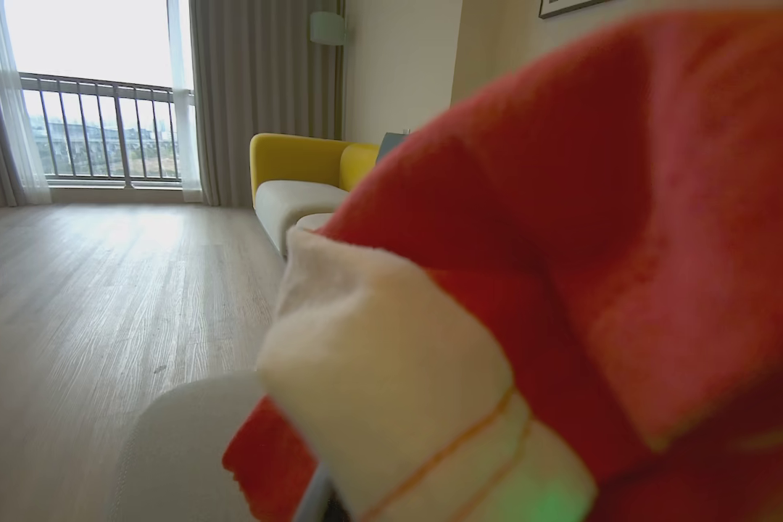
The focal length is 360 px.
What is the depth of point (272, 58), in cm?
327.4
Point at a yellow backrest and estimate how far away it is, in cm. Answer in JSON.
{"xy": [359, 154], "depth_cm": 241.1}
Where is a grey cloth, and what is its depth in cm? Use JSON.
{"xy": [265, 73], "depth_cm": 328.2}
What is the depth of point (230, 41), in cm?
306.6
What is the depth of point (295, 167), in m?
2.738
